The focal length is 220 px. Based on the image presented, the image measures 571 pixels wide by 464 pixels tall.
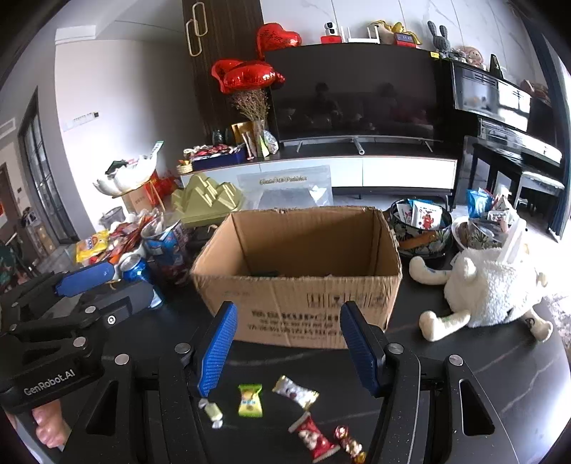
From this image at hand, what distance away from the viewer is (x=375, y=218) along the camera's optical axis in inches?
11.70

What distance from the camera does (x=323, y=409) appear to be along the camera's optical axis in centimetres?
21.9

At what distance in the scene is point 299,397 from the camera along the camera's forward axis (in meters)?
0.231

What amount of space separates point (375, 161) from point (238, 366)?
1.264 m

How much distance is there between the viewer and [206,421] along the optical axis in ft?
0.698

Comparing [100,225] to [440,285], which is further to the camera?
[100,225]

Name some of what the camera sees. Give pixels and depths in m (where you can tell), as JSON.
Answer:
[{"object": "dark slatted wall panel", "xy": [221, 53]}, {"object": "cardboard box", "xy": [299, 271], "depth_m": 0.394}, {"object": "black upright piano", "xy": [506, 106]}, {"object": "pale marble-look wall", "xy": [357, 14]}, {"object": "long low cabinet", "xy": [357, 171], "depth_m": 1.238}, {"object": "loose candies", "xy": [249, 399], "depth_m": 0.232}]

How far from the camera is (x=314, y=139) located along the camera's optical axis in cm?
144.6

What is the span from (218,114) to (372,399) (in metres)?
1.885

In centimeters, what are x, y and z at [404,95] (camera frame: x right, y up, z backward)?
(79.5, 103.5, -110.2)

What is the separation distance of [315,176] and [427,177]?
3.768ft

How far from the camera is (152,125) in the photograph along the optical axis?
211.4cm

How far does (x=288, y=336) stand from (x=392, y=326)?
6.43 inches

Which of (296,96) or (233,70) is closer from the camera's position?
(233,70)

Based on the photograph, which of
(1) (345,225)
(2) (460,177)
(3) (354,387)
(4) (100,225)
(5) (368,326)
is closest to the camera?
(5) (368,326)

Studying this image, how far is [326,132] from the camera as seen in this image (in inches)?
55.05

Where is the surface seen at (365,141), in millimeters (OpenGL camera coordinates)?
(555, 757, -1397)

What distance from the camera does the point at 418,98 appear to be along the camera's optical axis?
1083 millimetres
